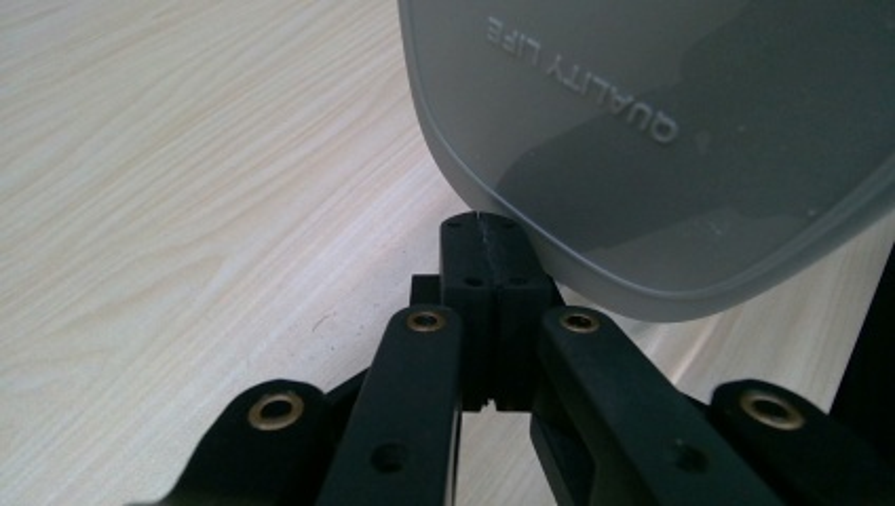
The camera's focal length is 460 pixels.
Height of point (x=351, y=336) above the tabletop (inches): 0
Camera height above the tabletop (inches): 7
